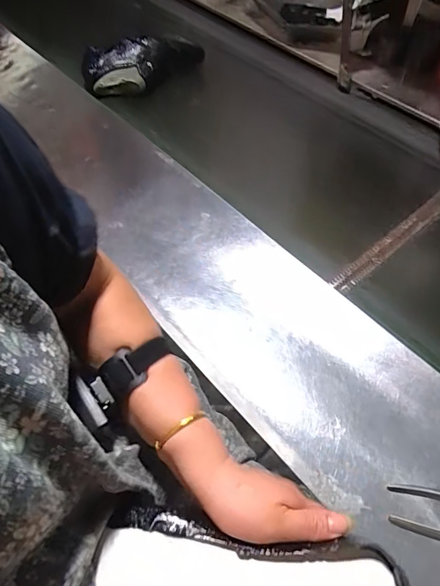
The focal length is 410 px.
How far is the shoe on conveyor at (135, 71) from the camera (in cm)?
89.6
